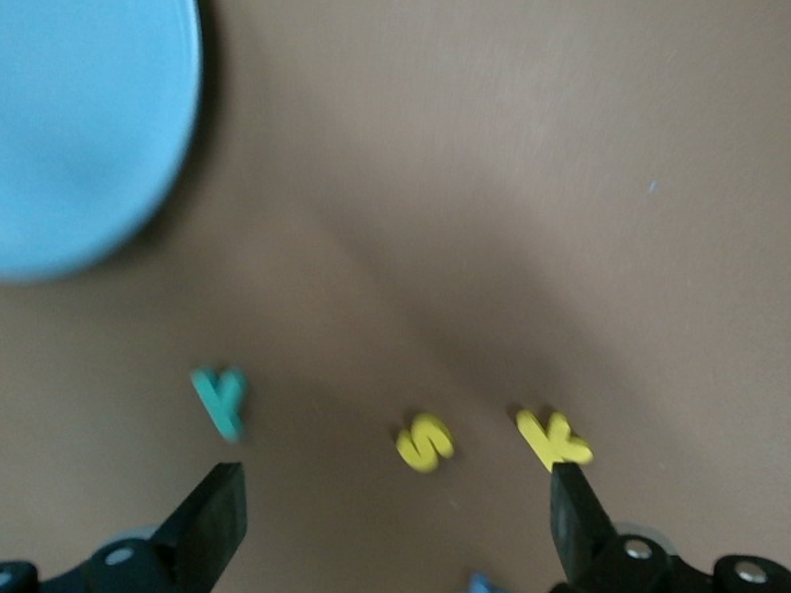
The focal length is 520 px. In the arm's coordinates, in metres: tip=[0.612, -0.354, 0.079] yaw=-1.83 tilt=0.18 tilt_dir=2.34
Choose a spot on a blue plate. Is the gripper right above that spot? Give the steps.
Blue plate: at (99, 24)
Where the gripper would land: (427, 363)
Offset right in the image ≈ -0.140 m
Offset up in the image ≈ 0.155 m
Image right, in the arm's axes = (cos(yaw), sin(yaw)) = (cos(-1.83), sin(-1.83)) = (-0.256, -0.967)
Image up, in the arm's axes = (-sin(yaw), cos(yaw)) = (0.967, -0.256)
Move = offset right × image right + offset up × image up = -0.140 × (-0.256, -0.967) + 0.155 × (0.967, -0.256) = (0.186, 0.096) m
Goal = tip + move = (0.612, -0.354) + (0.186, 0.096) = (0.798, -0.258) m
Distance to move = √(0.186² + 0.096²) = 0.209 m
Lined up (within 0.02 m)? 0.209 ≥ 0.02, so no
